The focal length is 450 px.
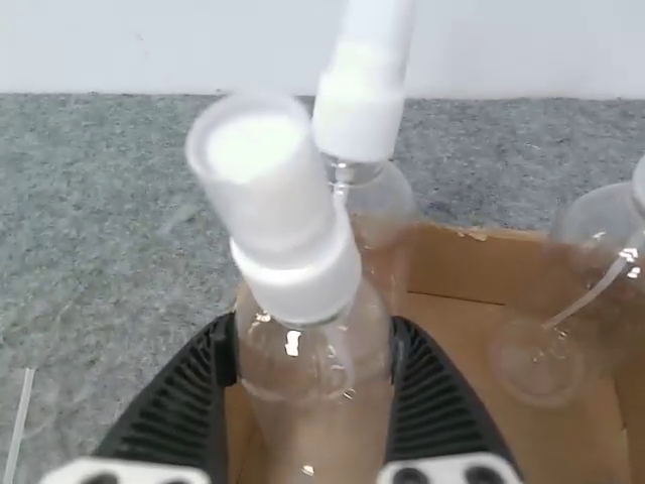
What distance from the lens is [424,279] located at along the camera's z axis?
0.21 metres

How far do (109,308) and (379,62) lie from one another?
18.8 cm

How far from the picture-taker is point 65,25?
0.30 meters

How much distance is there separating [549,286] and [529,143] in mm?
130

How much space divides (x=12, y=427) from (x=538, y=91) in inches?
13.59

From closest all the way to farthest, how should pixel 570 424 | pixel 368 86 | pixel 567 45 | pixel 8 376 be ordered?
pixel 368 86, pixel 570 424, pixel 8 376, pixel 567 45

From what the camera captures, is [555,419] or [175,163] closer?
[555,419]

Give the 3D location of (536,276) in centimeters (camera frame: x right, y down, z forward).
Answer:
(8.3, 1.4, 18.5)

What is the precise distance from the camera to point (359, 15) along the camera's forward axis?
0.324 feet

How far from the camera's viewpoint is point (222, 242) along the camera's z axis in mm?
247

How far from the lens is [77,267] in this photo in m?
0.24

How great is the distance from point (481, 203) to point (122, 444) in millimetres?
220

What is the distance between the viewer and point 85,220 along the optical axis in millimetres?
262

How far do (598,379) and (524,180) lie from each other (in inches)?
4.61

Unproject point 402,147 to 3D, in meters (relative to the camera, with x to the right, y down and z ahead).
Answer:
(0.044, -0.060, 0.284)

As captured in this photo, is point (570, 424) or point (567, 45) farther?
point (567, 45)

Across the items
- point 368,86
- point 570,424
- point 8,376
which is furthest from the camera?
point 8,376

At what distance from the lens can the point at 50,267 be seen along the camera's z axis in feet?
0.80

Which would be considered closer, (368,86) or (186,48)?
(368,86)

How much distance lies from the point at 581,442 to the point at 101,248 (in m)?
0.25

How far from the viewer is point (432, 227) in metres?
0.18

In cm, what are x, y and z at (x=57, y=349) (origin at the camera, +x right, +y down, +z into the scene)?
(-12.9, 5.0, 21.4)

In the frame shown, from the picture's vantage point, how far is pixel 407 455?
8.3cm
